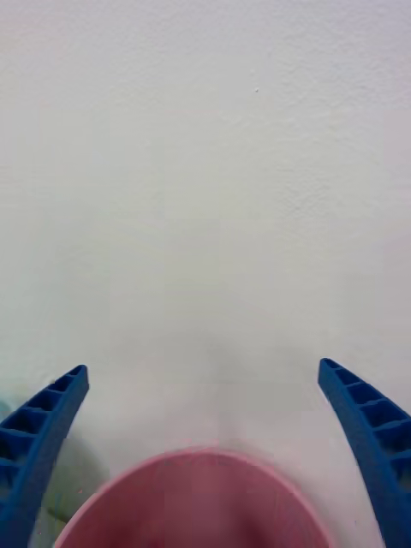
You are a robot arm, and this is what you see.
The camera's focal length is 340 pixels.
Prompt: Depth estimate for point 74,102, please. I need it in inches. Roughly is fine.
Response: 9 inches from the camera.

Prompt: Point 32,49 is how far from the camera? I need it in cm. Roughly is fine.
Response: About 22 centimetres.

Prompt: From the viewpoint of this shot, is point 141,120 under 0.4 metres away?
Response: yes

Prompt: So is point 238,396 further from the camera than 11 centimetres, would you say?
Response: yes

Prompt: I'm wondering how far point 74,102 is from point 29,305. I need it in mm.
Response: Around 177 millimetres.

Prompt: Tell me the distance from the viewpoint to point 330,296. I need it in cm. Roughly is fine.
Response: 19 centimetres from the camera.

